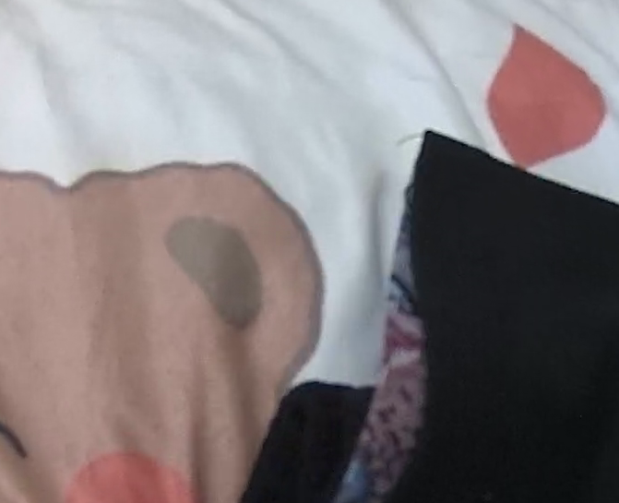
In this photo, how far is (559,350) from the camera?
0.472 ft

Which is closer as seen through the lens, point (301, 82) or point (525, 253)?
point (525, 253)

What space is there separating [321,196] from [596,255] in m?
0.083

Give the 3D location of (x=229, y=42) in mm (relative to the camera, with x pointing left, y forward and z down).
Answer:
(29, 230, -74)

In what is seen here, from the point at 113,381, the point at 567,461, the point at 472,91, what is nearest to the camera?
the point at 567,461

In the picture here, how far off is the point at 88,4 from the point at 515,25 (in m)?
0.174

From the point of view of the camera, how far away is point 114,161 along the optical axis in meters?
0.194

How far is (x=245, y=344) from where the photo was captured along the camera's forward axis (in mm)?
176

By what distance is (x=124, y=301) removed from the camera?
0.566 feet

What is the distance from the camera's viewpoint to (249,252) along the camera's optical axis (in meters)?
0.190

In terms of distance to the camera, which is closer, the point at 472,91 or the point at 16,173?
the point at 16,173

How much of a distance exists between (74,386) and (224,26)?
13.9 cm

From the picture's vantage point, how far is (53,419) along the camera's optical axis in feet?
0.500

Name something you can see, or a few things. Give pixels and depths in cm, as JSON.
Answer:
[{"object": "cream duvet", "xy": [131, 34], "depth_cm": 22.0}]

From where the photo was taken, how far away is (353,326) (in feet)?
0.615

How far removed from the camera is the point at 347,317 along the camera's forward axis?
7.41 inches

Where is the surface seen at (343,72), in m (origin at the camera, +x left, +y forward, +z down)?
(-0.011, 0.237, -0.064)

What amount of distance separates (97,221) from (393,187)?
0.093 metres
